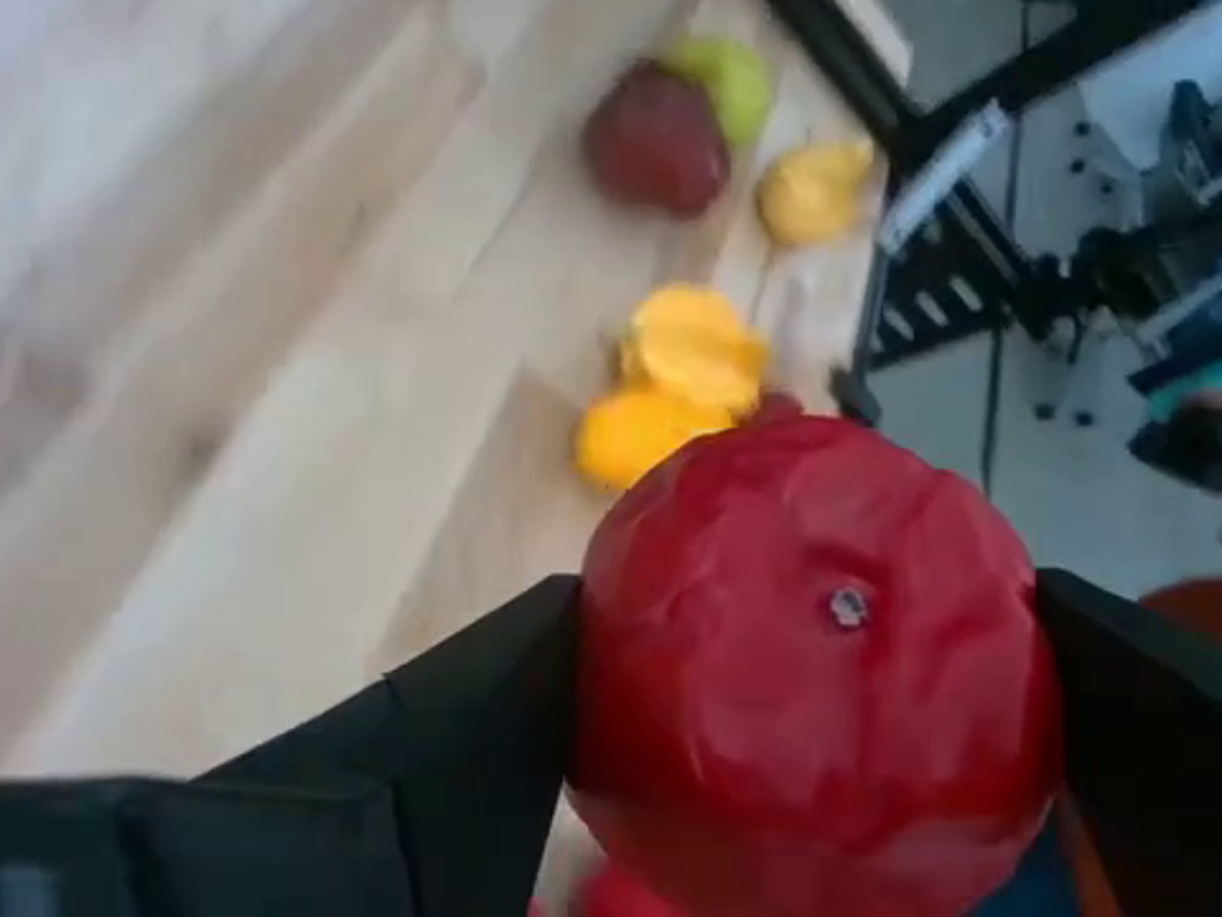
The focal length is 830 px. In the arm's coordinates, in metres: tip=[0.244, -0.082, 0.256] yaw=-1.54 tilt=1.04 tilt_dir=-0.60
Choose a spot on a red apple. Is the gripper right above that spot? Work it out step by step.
Red apple: pixel (813, 666)
Going straight down, the gripper lands at: (812, 610)
Offset right in the picture ≈ -0.018 m
Offset up in the picture ≈ -0.012 m
Picture right, in the arm's axes = (cos(yaw), sin(yaw)) = (cos(-1.54), sin(-1.54)) = (0.031, -1.000)
Picture up, in the arm's axes = (-sin(yaw), cos(yaw)) = (1.000, 0.031)
Move = offset right × picture right + offset up × picture up = -0.018 × (0.031, -1.000) + (-0.012) × (1.000, 0.031) = (-0.013, 0.018) m
New position = tip + move = (0.244, -0.082) + (-0.013, 0.018) = (0.231, -0.064) m
Distance to move = √((-0.013)² + 0.018²) = 0.022 m
Lined up (within 0.02 m)? 0.022 ≥ 0.02, so no
